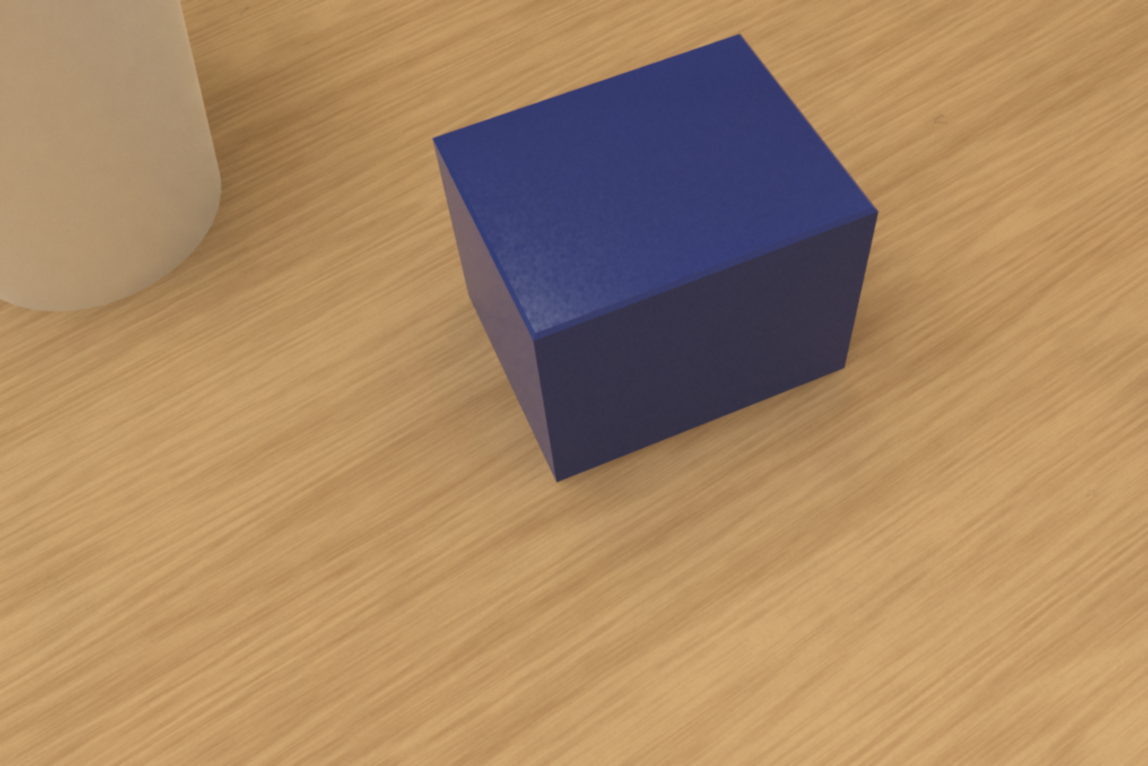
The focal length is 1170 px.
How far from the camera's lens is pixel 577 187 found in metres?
0.21

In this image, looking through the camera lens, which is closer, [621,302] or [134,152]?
[621,302]

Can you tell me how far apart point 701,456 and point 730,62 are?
79mm

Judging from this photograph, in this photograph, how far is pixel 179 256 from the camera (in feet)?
0.91

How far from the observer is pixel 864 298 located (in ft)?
0.85

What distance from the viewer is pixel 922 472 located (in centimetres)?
23.4

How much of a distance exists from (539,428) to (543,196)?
4.6cm

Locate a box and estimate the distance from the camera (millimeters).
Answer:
(656, 250), 205 millimeters

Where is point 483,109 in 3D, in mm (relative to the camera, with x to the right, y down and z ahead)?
(-23, -70, 301)

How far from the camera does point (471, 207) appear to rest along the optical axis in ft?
0.70

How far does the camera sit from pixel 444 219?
0.28 metres

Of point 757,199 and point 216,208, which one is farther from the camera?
point 216,208

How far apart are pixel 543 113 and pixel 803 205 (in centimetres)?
5.4

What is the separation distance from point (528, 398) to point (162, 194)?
97 millimetres

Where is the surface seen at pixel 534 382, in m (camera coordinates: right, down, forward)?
(-0.007, 0.000, 0.213)

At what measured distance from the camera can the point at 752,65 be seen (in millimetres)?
229

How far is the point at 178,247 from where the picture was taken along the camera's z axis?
27.4cm

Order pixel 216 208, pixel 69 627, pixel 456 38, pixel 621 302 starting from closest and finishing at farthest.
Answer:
pixel 621 302 → pixel 69 627 → pixel 216 208 → pixel 456 38
